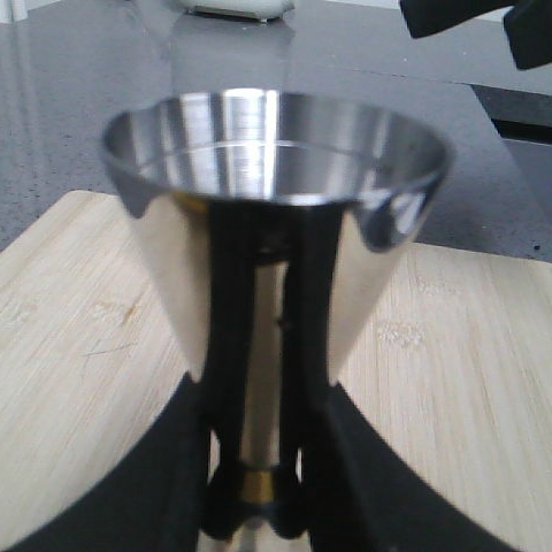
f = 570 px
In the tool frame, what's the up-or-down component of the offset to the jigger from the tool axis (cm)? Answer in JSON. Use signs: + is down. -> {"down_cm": -5.6}
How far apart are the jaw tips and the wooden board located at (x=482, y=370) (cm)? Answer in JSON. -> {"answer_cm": 14.5}
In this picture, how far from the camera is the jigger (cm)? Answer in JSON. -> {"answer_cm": 5.9}
